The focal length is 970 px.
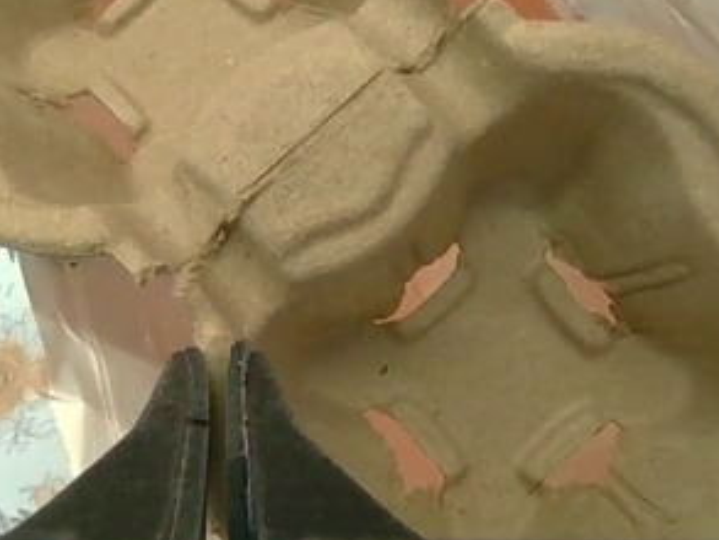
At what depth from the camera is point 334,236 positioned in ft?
0.49

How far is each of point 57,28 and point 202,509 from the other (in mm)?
144

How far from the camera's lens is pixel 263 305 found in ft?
0.49

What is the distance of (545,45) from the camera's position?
15.4 centimetres

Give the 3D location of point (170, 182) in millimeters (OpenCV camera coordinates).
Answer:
(-30, -14, 152)

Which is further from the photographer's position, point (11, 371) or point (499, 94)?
point (11, 371)

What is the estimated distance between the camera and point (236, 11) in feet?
0.67

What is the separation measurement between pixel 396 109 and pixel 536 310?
0.06 meters

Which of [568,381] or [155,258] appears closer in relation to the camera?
[155,258]

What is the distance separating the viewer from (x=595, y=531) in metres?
0.18

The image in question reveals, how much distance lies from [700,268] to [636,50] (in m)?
0.04

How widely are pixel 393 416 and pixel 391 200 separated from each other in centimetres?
5.0

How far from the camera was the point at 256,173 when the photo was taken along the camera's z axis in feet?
0.48

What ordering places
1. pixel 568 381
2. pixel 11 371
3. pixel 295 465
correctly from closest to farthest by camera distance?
pixel 295 465, pixel 568 381, pixel 11 371

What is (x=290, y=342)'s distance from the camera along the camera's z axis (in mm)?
162

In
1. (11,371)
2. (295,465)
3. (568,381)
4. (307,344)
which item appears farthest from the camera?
(11,371)

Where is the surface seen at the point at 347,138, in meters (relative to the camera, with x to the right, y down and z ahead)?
(-0.002, -0.021, 0.152)

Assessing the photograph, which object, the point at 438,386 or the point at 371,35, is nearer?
the point at 371,35

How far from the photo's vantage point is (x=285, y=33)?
202 millimetres

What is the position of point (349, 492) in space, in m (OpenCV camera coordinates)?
(-0.001, 0.021, 0.093)

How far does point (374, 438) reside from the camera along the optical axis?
18.4 cm

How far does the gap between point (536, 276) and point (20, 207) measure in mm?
97

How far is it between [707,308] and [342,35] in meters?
0.08
